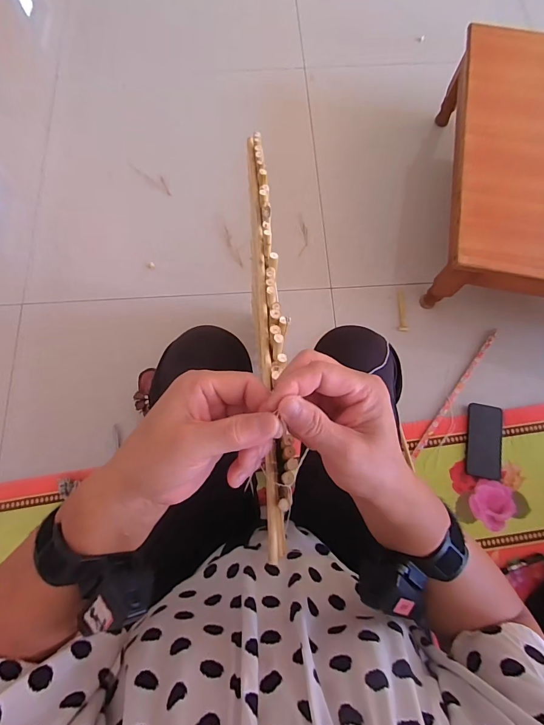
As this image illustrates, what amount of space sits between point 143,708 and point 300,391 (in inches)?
9.05

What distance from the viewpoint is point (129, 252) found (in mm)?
976

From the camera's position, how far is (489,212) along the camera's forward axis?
0.738 meters

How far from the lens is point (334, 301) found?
37.27 inches

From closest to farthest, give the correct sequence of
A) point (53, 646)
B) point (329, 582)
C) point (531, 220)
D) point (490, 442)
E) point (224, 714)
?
point (224, 714)
point (53, 646)
point (329, 582)
point (531, 220)
point (490, 442)

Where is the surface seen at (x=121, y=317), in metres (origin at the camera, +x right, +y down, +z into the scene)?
(-0.403, -0.119, 0.965)

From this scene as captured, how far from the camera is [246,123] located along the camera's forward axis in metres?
1.100

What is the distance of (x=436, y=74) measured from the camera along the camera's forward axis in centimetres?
115.7

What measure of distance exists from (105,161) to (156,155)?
14.4 centimetres

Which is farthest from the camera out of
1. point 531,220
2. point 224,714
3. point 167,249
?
point 167,249

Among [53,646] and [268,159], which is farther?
[268,159]

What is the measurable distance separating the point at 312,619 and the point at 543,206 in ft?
2.857

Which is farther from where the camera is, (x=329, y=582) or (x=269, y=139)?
(x=269, y=139)

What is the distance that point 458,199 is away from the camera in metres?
0.765

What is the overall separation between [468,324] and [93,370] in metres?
0.968

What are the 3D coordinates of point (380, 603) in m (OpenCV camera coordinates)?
(0.084, 0.187, 0.279)

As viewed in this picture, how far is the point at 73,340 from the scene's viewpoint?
0.942 m

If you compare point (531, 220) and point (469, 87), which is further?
point (469, 87)

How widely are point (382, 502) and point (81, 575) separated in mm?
218

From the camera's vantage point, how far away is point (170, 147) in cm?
107.7

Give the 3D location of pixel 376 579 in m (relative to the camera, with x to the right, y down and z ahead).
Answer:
(0.083, 0.172, 0.286)

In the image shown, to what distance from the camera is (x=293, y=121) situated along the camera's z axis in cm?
109.1

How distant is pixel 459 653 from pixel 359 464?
221 millimetres
